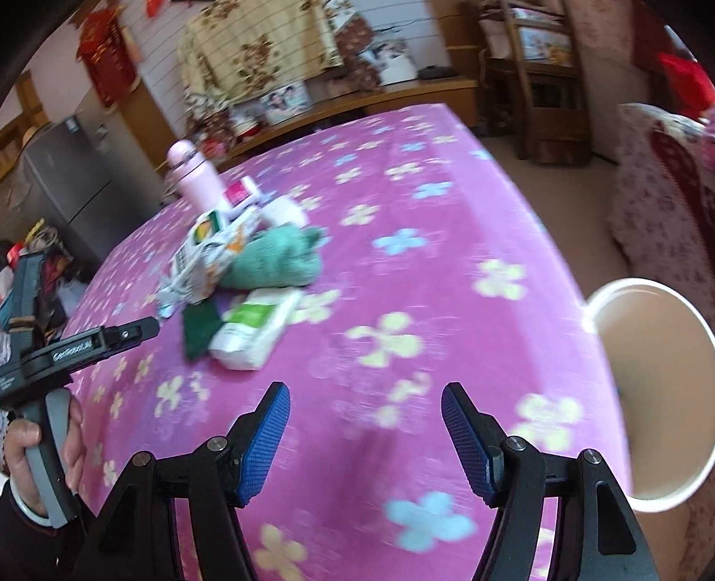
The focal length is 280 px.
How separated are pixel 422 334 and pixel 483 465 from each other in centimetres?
11.7

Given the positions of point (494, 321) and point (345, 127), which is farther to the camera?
point (345, 127)

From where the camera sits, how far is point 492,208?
241 millimetres

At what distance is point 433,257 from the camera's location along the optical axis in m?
0.222

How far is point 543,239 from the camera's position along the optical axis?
0.199 m

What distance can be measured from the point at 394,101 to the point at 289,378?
136.1cm

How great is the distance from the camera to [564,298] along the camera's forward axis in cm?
15.8

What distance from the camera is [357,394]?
0.543 feet

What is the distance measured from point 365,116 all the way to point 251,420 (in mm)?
1433

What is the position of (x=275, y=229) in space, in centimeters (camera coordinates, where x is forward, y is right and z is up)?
(22.8, -7.0, 5.2)

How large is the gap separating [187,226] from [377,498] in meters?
0.616

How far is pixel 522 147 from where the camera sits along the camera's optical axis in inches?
41.78

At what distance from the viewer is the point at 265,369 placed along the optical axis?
20.1 cm

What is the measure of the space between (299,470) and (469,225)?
0.235 meters

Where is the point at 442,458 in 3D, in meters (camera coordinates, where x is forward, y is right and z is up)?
(0.124, 0.045, -0.087)

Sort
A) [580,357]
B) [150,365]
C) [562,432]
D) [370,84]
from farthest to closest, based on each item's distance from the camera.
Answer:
[370,84] > [150,365] > [580,357] > [562,432]

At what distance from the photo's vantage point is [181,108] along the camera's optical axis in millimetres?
1281

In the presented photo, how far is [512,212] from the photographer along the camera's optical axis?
0.231 meters

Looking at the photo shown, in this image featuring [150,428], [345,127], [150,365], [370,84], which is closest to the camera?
[150,428]

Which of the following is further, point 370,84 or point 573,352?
point 370,84

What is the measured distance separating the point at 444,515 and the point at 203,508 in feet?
0.386

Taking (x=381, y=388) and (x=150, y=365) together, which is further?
(x=150, y=365)

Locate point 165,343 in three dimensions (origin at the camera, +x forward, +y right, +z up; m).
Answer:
(0.275, -0.232, -0.058)
